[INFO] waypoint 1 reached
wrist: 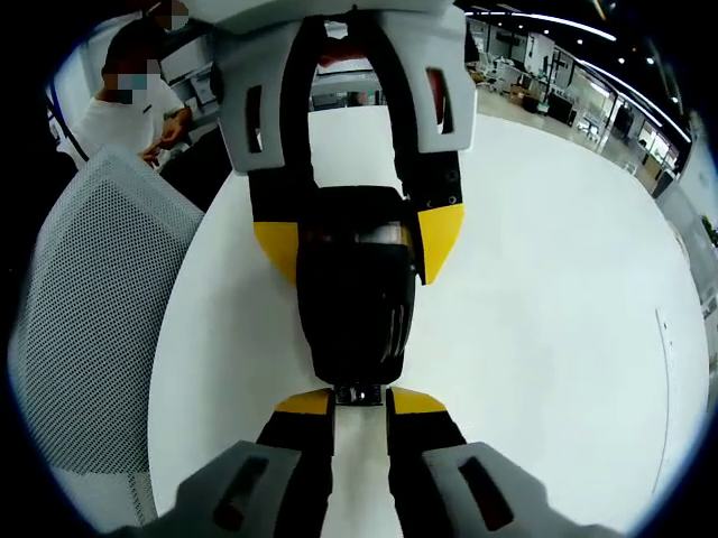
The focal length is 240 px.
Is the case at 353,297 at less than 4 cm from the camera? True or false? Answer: false
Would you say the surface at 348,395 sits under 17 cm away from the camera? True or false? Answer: true
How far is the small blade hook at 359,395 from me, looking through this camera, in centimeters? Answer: 11.1 cm
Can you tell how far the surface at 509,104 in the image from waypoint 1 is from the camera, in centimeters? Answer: 252.7 cm
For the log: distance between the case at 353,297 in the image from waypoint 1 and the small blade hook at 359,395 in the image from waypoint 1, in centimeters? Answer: 6.2 cm
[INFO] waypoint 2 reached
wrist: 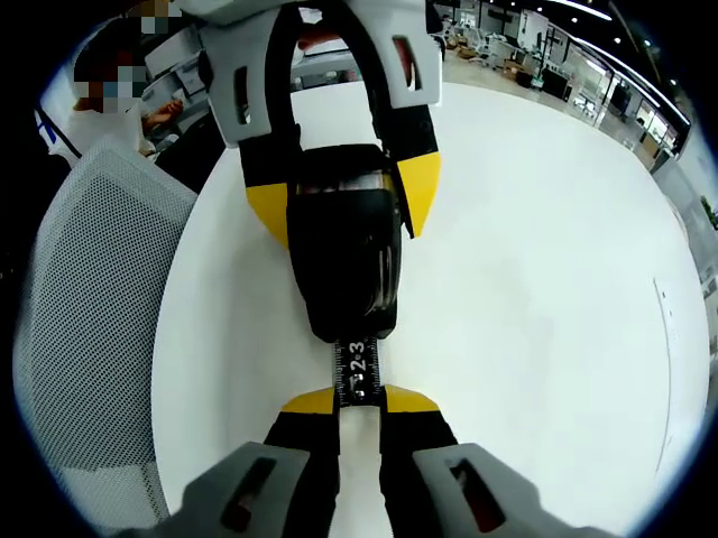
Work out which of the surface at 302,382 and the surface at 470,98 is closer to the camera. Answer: the surface at 302,382
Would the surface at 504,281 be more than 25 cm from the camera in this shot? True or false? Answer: false
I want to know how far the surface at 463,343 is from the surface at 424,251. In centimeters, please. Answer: 6.6 cm
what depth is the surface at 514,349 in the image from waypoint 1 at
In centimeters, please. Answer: 12.8 cm
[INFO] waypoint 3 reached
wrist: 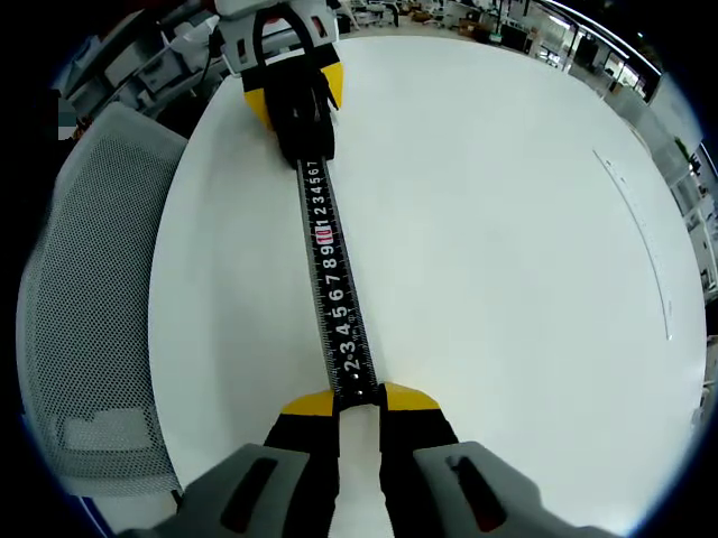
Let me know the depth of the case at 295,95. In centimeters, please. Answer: 12.3 cm
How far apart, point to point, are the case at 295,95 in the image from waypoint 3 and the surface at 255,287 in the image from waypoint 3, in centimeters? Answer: 13.7 cm
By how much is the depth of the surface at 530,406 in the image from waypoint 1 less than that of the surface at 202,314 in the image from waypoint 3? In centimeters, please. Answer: 4.1 cm
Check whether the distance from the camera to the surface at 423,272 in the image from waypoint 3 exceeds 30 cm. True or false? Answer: false
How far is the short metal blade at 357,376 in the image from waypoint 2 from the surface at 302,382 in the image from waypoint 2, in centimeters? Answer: 3.5 cm
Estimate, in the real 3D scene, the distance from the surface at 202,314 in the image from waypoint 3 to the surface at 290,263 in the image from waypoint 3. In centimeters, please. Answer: 8.0 cm
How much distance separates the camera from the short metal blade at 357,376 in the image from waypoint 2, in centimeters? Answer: 11.7 cm
